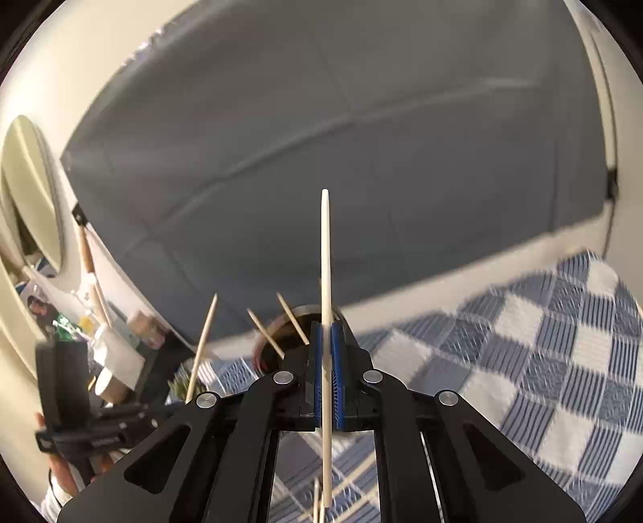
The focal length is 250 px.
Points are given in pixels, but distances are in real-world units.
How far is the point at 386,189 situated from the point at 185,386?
436mm

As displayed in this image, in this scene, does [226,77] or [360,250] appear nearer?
[226,77]

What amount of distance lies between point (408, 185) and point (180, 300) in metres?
0.51

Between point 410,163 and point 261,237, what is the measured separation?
0.829 ft

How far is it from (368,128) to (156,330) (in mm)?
642

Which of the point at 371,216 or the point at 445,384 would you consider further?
the point at 371,216

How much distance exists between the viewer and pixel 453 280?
41.8 cm

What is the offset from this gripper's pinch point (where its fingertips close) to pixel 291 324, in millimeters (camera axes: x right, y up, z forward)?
(-34, -27, 149)

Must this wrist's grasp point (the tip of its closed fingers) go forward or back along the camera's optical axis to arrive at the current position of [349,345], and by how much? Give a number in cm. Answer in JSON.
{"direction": "back", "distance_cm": 2.9}

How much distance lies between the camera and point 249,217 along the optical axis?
0.37m

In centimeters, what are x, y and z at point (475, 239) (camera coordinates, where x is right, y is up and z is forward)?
(27.2, 5.1, 37.2)

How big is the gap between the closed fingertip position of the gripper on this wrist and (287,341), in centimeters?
15.8

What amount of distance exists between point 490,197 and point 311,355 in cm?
39.4

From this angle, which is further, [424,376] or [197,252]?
[197,252]

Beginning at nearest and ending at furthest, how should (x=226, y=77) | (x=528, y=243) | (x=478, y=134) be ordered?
(x=226, y=77), (x=478, y=134), (x=528, y=243)

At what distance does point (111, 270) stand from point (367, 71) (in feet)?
2.23

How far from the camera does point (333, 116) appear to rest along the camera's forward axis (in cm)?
27.7

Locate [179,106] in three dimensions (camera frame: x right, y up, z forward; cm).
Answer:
(-20.9, 23.9, 26.3)

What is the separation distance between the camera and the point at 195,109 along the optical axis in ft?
0.88

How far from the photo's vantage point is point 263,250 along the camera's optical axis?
0.40 meters

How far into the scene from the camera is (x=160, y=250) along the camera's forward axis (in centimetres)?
41.2

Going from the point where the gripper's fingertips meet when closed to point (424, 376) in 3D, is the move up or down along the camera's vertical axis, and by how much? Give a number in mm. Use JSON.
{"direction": "down", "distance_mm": 117}

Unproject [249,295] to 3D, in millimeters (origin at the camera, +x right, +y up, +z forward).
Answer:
(-137, -52, 464)

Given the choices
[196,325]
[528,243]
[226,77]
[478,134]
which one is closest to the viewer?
[226,77]

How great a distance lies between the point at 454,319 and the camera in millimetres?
353

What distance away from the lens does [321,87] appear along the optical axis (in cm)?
25.5

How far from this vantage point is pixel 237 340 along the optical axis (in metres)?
0.55
